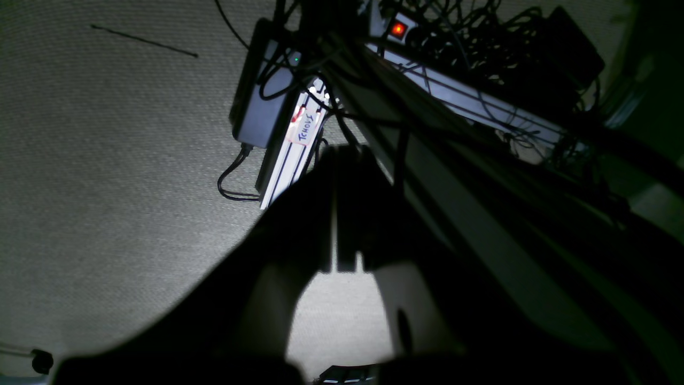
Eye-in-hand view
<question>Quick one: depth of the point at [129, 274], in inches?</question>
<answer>Depth: 30.7 inches.</answer>
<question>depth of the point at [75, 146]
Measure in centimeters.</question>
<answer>Its depth is about 56.8 centimeters.</answer>
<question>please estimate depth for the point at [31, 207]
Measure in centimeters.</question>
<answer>Approximately 61.4 centimeters.</answer>
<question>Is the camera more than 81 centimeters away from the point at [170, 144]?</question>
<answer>no</answer>
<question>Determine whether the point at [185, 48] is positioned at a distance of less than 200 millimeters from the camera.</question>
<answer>no</answer>
